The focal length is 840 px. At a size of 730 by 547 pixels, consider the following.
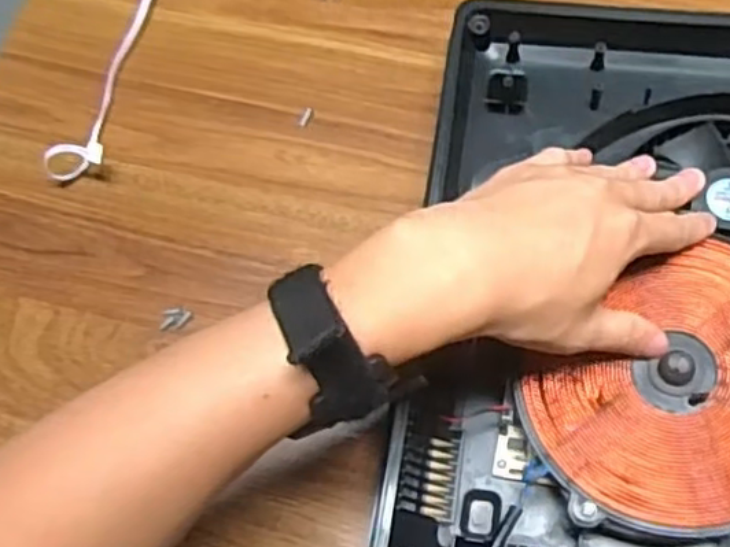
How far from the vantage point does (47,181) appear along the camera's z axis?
552 mm

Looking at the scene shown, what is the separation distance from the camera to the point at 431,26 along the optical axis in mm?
569

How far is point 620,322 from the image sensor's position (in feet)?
1.269

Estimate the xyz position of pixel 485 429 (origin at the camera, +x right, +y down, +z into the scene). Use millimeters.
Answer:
(64, 83, 438)

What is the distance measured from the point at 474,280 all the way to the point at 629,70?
235 millimetres

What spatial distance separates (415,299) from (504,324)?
0.044m

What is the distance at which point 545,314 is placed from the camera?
347 mm

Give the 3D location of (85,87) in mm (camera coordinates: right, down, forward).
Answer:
(-184, -123, 592)

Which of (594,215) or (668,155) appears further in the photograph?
(668,155)

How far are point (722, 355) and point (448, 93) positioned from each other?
0.217 m

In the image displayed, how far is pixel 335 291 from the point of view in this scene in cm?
32.9

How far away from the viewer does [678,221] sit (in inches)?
15.70

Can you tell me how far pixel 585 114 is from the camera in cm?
49.3

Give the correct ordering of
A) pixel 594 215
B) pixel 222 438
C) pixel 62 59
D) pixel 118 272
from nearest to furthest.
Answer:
pixel 222 438 → pixel 594 215 → pixel 118 272 → pixel 62 59

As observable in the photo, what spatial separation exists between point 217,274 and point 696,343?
0.914ft

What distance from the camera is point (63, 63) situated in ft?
1.925

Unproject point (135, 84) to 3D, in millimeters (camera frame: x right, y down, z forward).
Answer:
(-147, -121, 574)

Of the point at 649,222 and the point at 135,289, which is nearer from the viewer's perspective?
the point at 649,222

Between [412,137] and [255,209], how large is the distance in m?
0.107

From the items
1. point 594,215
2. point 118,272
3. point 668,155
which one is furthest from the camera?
point 118,272

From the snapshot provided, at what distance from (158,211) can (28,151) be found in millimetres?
100

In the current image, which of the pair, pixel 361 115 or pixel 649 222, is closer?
pixel 649 222

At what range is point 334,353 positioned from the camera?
31.2 centimetres
